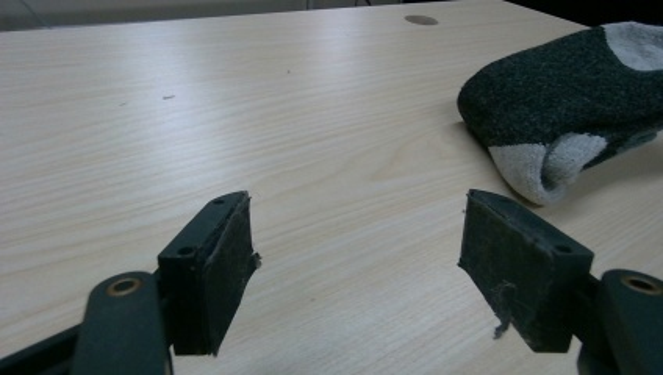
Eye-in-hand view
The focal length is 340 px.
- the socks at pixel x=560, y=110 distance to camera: 0.20 m
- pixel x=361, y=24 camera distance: 0.46 m
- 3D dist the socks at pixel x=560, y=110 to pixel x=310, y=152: 0.15 m
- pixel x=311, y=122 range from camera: 0.25 m
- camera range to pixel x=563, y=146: 0.19 m
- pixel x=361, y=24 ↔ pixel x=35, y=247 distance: 0.43 m
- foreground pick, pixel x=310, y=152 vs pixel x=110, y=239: pixel x=110, y=239
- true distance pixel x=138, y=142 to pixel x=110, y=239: 0.08 m
